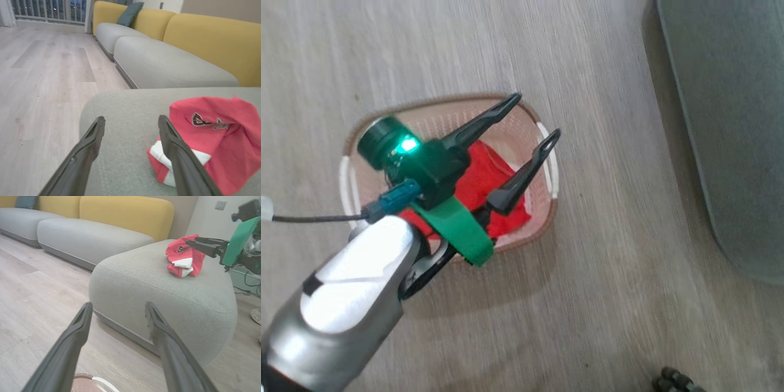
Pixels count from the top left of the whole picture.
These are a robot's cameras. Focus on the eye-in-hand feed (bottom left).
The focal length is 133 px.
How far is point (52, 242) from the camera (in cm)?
137.0
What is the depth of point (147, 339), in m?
0.529
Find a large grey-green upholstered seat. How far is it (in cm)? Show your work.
Location: (154, 286)
Endpoints: (96, 266), (235, 328)
Span in pixels = √((235 − 96)² + (328 − 266)²) = 152 px
Real span ≈ 55.2 cm
Depth = focal length × real span ÷ span in pixels = 133 × 55.2 ÷ 152 = 48.3 cm
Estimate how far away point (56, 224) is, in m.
1.307
